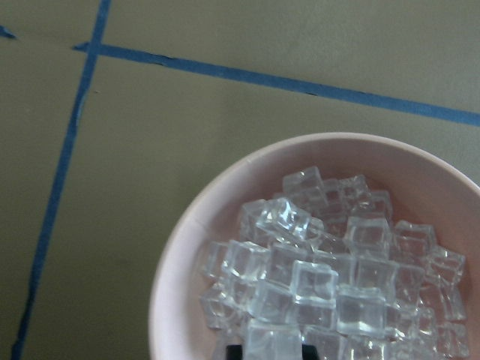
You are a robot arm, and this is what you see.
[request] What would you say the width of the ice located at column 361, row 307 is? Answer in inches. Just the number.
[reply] 1.2
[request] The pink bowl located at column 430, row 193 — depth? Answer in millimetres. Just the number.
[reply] 204
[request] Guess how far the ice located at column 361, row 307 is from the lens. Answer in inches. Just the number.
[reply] 8.2
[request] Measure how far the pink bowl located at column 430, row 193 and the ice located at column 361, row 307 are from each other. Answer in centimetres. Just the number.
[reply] 7.9
